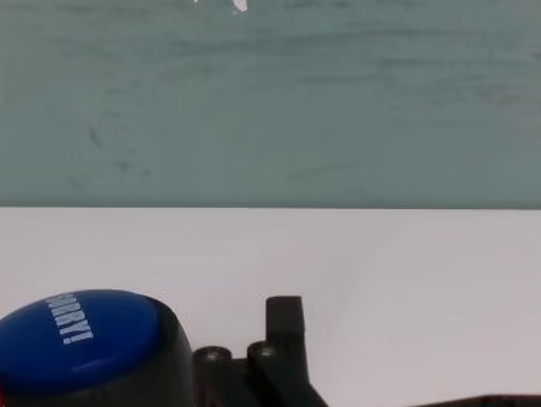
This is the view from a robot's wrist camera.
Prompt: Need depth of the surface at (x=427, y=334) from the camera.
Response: 36.2 cm

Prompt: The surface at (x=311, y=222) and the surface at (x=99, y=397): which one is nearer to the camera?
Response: the surface at (x=99, y=397)

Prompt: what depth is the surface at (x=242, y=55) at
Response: 49.1 cm

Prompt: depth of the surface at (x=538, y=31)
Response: 44.6 cm

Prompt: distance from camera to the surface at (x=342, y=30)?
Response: 47.1 cm

